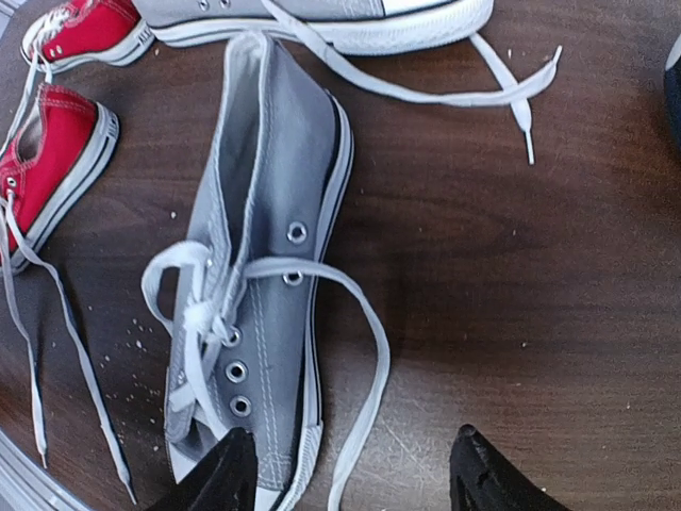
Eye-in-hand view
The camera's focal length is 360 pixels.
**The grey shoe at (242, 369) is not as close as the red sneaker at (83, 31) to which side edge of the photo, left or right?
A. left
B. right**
A

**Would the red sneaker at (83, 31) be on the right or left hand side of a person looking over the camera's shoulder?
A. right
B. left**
B

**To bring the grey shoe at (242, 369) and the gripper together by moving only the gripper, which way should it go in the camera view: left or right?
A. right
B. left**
B

